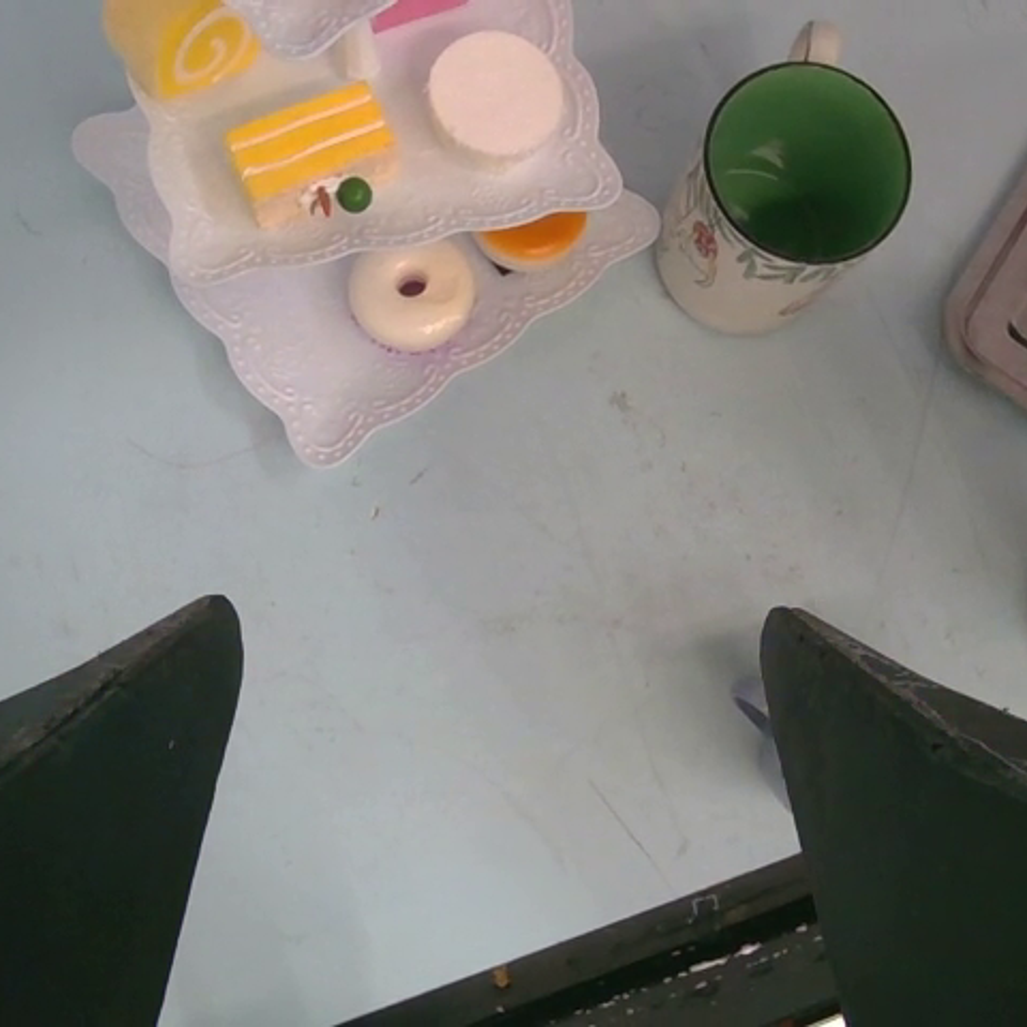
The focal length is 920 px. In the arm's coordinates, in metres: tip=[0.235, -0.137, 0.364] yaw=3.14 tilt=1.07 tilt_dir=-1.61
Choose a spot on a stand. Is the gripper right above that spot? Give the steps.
Stand: at (322, 416)
Going straight down, the gripper lands at: (461, 672)
Gap right in the picture ≈ -0.076 m
Gap up in the picture ≈ 0.137 m
Picture right, in the arm's axes = (cos(yaw), sin(yaw)) = (cos(3.14), sin(3.14)) = (-1.000, 0.002)
Picture up, in the arm's axes = (-sin(yaw), cos(yaw)) = (-0.002, -1.000)
Move = gap right × picture right + gap up × picture up = -0.076 × (-1.000, 0.002) + 0.137 × (-0.002, -1.000) = (0.076, -0.137) m
Target = tip + move = (0.235, -0.137) + (0.076, -0.137) = (0.311, -0.274) m
Length of the move = √(0.076² + (-0.137)²) = 0.157 m
Lined up (within 0.02 m)? 0.157 ≥ 0.02, so no
